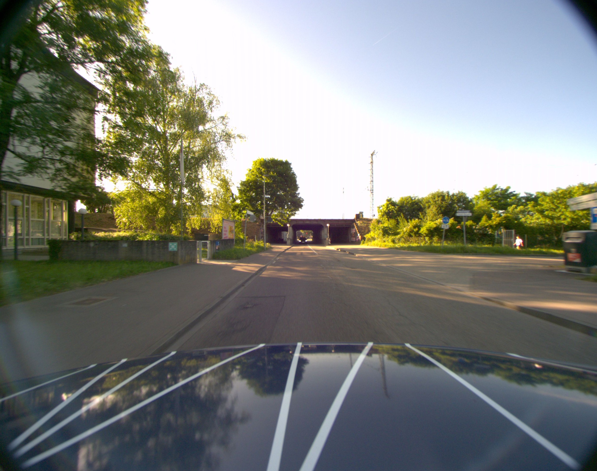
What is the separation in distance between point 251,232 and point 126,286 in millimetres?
35480

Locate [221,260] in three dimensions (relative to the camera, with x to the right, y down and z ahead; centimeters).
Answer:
(-530, 153, 1425)

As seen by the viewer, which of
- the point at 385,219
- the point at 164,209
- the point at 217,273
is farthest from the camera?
the point at 385,219

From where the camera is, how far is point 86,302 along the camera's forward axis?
5086 millimetres

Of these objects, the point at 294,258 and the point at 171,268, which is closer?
the point at 171,268

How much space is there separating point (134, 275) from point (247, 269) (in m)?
4.40

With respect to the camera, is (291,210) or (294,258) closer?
(294,258)

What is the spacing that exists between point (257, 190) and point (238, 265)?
16.0 m

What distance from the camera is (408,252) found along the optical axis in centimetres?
2014

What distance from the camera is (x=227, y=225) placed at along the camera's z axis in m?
23.4

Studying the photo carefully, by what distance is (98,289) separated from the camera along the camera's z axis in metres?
6.20

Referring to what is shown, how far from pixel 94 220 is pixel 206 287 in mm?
39239

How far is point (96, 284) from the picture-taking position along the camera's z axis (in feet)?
20.8

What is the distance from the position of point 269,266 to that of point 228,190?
17.8m

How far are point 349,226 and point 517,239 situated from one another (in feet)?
95.0

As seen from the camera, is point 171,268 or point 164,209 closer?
point 171,268

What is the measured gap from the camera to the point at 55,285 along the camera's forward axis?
5543 millimetres

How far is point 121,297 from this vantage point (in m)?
5.60

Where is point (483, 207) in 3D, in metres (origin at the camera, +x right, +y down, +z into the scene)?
(35.01, -5.76, 40.03)

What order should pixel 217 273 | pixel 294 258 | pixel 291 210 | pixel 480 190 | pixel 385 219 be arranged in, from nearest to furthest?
pixel 217 273 → pixel 294 258 → pixel 291 210 → pixel 385 219 → pixel 480 190

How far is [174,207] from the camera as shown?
1885 centimetres

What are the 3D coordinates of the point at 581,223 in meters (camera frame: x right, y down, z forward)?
(29.17, -1.49, 21.66)

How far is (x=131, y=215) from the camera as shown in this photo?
18077 mm
